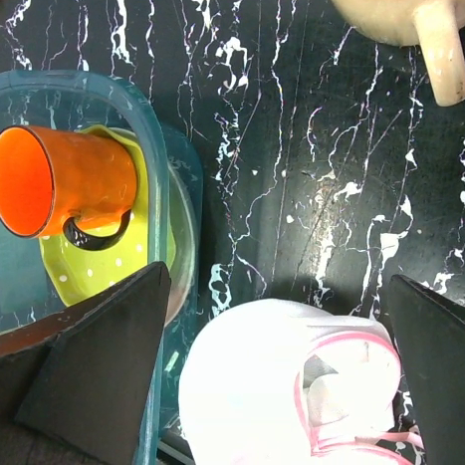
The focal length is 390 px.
If the orange cup at (81, 173) started tipping sideways toward the beige cup at (395, 16), which side of the orange cup at (81, 173), right or left as the camera sees it, would need a brace?
A. right B. left
A
If the photo is trimmed a little at a time from the top, which of the orange cup at (81, 173) or the beige cup at (395, 16) gets cut off first?
A. the beige cup B. the orange cup
A
Suppose a depth-based mist overlay is applied to the picture. Which of the orange cup at (81, 173) or the beige cup at (395, 16) would be hidden less by the mist?
A. the beige cup B. the orange cup
A
Assuming x increases rightward, does the beige cup at (395, 16) have a smaller x-coordinate than the image's centre pixel?
A. yes B. no
B
Making a collage where they overlap and the real depth order is kept, which of the beige cup at (395, 16) or the orange cup at (81, 173) goes behind?
A. the beige cup B. the orange cup
B
